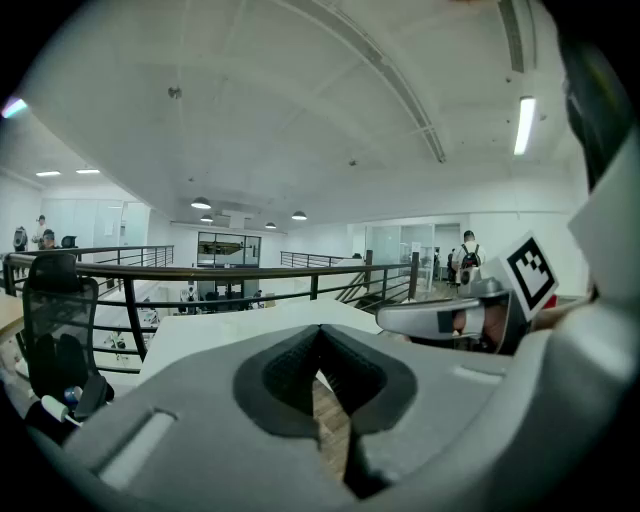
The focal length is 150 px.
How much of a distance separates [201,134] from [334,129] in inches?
110.78

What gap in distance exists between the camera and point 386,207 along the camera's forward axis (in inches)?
162.47

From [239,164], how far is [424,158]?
4895mm

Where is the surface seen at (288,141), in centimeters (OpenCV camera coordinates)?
(-71.0, -258.5, 296.1)

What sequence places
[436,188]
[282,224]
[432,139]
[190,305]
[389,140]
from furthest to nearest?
[282,224] > [436,188] > [389,140] > [432,139] > [190,305]

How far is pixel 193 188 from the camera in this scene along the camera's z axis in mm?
4061

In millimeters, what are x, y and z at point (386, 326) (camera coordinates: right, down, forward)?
(68, 74, 139)

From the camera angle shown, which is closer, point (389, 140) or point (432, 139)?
point (432, 139)

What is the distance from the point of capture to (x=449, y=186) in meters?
2.897

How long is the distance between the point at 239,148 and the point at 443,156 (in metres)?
4.797

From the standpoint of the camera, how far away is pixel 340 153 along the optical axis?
3.339 meters

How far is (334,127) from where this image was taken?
252.8cm

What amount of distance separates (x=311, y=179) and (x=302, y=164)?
81.2 centimetres

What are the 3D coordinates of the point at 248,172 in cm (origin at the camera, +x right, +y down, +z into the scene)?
(-215.7, -248.9, 403.1)

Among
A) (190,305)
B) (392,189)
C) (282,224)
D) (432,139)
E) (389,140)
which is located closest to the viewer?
(190,305)

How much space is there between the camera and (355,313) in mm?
1011

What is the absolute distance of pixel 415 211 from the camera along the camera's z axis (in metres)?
3.596

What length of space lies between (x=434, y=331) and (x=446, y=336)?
0.038 ft

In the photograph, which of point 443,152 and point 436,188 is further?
point 436,188

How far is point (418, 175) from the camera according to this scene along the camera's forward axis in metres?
3.330

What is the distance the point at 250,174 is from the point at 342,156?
282.4cm

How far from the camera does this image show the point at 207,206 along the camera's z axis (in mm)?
3319

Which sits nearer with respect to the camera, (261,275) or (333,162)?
(261,275)
